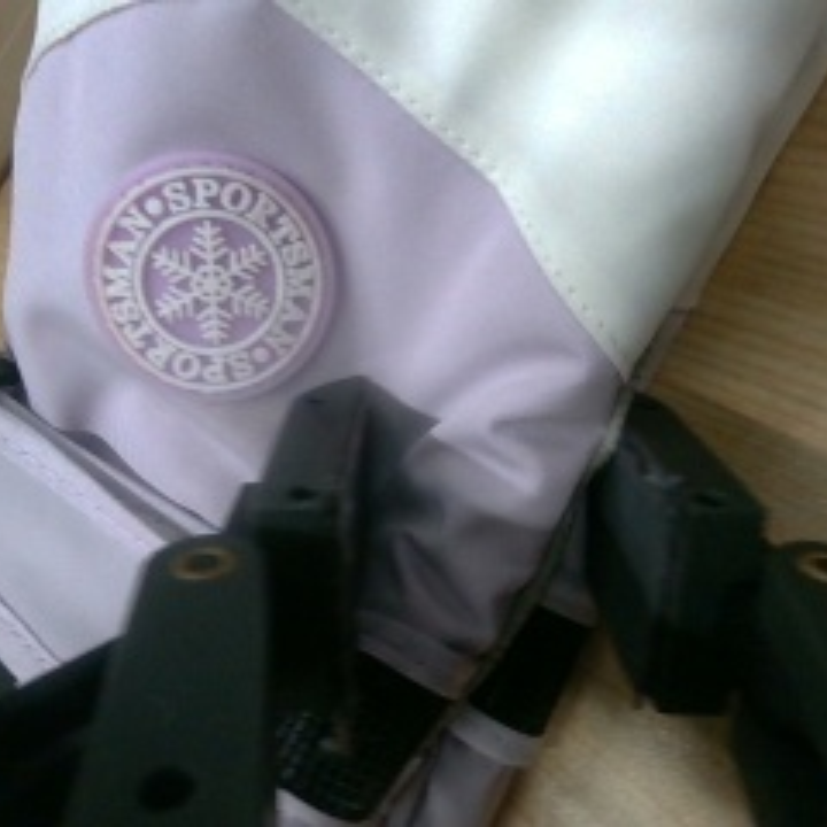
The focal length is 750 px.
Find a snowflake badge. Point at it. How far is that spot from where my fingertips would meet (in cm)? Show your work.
Where the fingertips would meet: pixel (457, 456), depth ≈ 11.2 cm
Snowflake badge: pixel (208, 280), depth ≈ 9.9 cm
Ahead = object depth − fingertip depth = 9.9 − 11.2 = -1.3 cm
Right of the fingertips ≈ -3.4 cm
Down from the fingertips ≈ -2.4 cm
Distance = √(ahead² + right² + down²) = √((-1.3)² + (-3.4)² + (-2.4)²) = 4.4 cm
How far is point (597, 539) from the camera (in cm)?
9.0
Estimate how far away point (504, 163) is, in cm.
8.7
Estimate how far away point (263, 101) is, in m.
0.09
